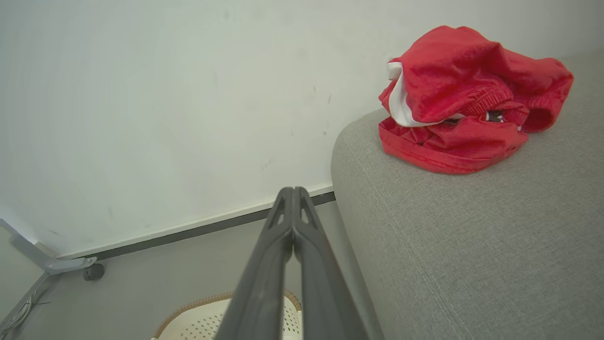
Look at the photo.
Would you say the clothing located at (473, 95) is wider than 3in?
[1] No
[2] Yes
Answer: 2
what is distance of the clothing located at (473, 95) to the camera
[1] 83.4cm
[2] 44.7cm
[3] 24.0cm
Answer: 3
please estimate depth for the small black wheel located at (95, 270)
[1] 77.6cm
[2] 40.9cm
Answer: 1
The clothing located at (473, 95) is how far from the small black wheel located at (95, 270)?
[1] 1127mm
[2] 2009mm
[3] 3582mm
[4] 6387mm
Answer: 1
